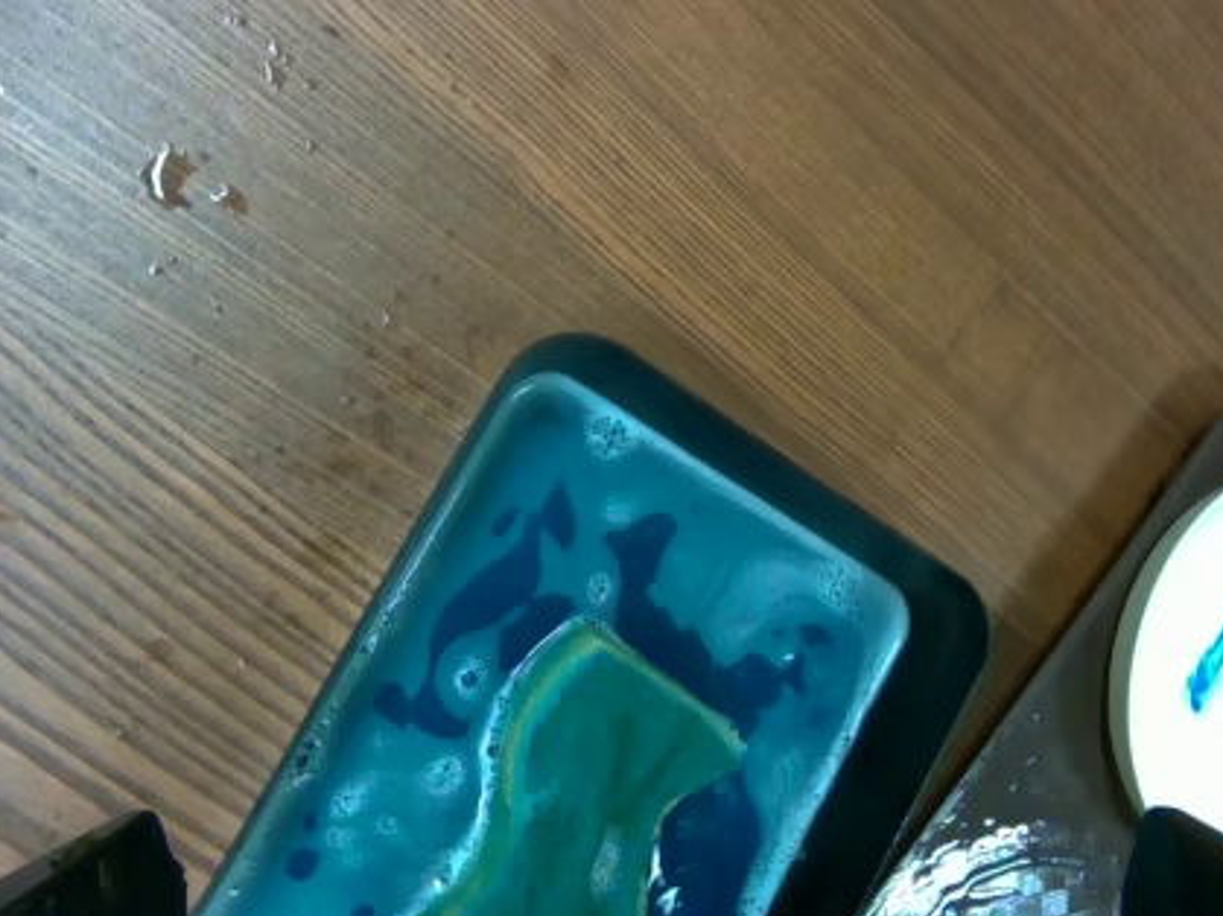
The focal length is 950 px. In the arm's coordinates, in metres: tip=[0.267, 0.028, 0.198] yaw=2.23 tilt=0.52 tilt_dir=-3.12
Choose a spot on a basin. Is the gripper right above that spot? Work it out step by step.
Basin: pixel (421, 631)
Going straight down, the gripper lands at: (434, 604)
Gap right in the picture: about -0.004 m
Gap up in the picture: about -0.008 m
Picture right, in the arm's axes = (cos(yaw), sin(yaw)) = (cos(2.23), sin(2.23)) = (-0.612, 0.790)
Picture up, in the arm's axes = (-sin(yaw), cos(yaw)) = (-0.790, -0.612)
Move = gap right * picture right + gap up * picture up = -0.004 * (-0.612, 0.790) + (-0.008) * (-0.790, -0.612) = (0.009, 0.002) m
New position = tip + move = (0.267, 0.028) + (0.009, 0.002) = (0.276, 0.030) m
Length of the move = sqrt(0.009^2 + 0.002^2) = 0.009 m
Lined up (within 0.02 m)? 0.009 < 0.02, so yes
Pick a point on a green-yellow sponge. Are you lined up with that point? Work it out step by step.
Green-yellow sponge: pixel (567, 832)
Going straight down, the gripper lands at: (434, 604)
Gap right in the picture: about 0.036 m
Gap up in the picture: about -0.067 m
Picture right, in the arm's axes = (cos(yaw), sin(yaw)) = (cos(2.23), sin(2.23)) = (-0.612, 0.790)
Picture up, in the arm's axes = (-sin(yaw), cos(yaw)) = (-0.790, -0.612)
Move = gap right * picture right + gap up * picture up = 0.036 * (-0.612, 0.790) + (-0.067) * (-0.790, -0.612) = (0.031, 0.069) m
New position = tip + move = (0.267, 0.028) + (0.031, 0.069) = (0.298, 0.097) m
Length of the move = sqrt(0.031^2 + 0.069^2) = 0.076 m
Lined up (within 0.02 m)? 0.076 >= 0.02, so no
